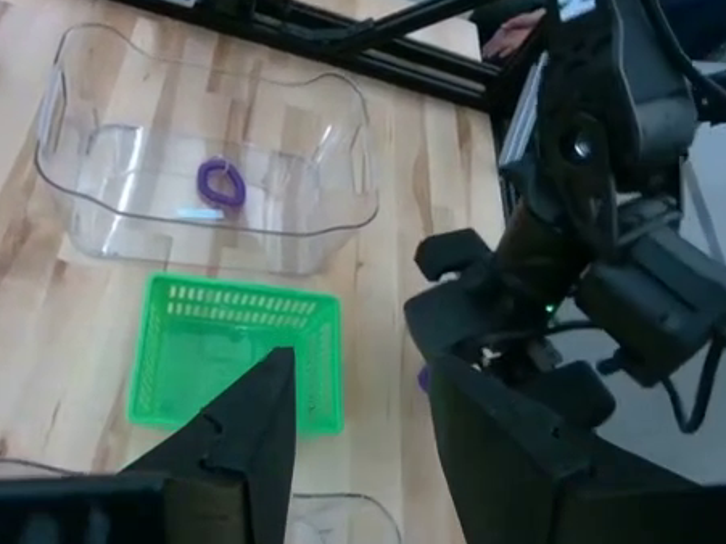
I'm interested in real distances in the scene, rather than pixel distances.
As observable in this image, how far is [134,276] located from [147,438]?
0.136 meters

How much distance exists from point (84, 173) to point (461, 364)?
45.7cm

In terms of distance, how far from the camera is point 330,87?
61.9 centimetres

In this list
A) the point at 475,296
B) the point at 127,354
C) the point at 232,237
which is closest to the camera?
the point at 475,296

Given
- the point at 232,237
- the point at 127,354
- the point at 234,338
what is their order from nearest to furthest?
the point at 127,354, the point at 234,338, the point at 232,237

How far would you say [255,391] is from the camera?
82 mm

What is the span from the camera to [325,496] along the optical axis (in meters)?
0.408

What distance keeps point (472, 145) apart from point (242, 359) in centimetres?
40.5

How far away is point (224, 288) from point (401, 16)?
0.383m

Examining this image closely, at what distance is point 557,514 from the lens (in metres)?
0.062

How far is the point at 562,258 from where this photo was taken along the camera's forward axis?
12.70 inches

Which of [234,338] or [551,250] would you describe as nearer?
[551,250]

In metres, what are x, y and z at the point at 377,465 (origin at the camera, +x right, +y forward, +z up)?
(0.011, 0.436, -0.163)

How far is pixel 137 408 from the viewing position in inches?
13.49

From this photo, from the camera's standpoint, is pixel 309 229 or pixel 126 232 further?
pixel 309 229

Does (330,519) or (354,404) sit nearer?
(330,519)

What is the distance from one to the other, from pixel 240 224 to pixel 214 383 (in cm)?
15.6

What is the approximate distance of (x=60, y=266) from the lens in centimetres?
40.8

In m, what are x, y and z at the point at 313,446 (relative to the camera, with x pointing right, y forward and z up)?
(-0.041, 0.422, -0.143)

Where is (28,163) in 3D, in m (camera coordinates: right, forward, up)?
(-0.295, 0.437, 0.096)

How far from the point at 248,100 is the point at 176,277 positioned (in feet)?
0.864

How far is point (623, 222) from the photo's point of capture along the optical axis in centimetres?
28.7

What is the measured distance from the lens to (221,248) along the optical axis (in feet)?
1.547
